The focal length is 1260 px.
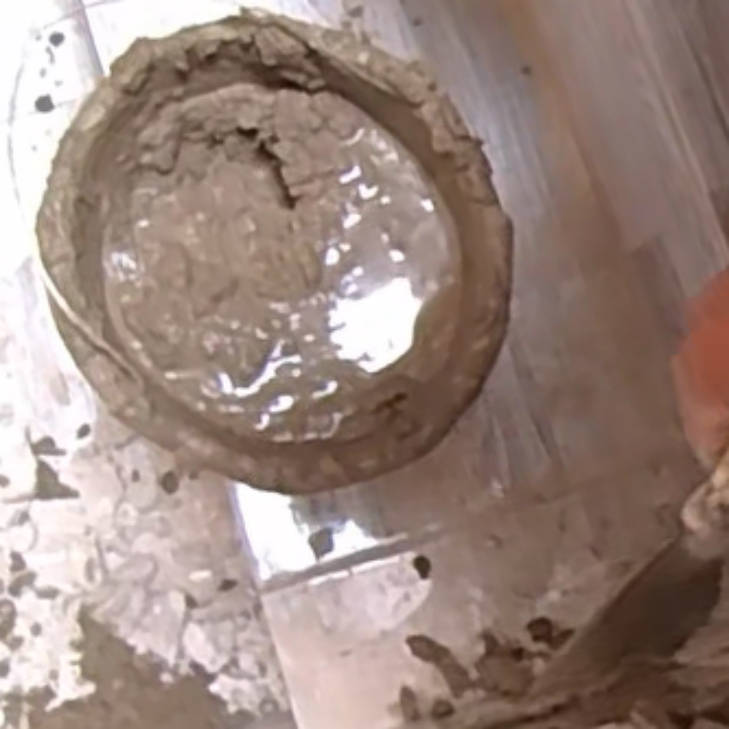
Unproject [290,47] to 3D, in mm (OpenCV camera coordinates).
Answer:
(-38, -163, 634)

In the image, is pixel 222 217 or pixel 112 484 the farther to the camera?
pixel 112 484

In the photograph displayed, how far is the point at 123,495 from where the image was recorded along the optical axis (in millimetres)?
944

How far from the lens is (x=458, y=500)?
779mm

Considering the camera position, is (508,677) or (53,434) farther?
(53,434)

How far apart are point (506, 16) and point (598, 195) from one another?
133 mm

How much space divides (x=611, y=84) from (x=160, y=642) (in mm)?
507

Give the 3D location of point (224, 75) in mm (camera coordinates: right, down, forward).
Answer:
(-77, -158, 676)

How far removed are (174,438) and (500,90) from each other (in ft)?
1.085

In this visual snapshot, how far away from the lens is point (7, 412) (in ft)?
3.122

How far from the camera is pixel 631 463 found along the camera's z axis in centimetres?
77.9

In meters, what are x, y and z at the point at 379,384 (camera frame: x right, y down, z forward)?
(0.008, 0.009, 0.658)

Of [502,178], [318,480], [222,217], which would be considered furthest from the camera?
[502,178]

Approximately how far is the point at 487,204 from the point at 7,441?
47.9cm

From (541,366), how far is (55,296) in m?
0.316

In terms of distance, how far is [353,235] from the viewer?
0.676m

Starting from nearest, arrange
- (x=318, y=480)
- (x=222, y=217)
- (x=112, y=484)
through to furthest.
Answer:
1. (x=318, y=480)
2. (x=222, y=217)
3. (x=112, y=484)

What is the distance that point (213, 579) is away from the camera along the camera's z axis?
3.091 feet

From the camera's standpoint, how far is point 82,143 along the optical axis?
25.09 inches

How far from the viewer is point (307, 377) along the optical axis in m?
0.659

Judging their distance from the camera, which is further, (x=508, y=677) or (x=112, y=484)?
(x=112, y=484)

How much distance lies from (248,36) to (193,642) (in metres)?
0.471

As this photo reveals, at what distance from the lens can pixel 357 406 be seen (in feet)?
2.162
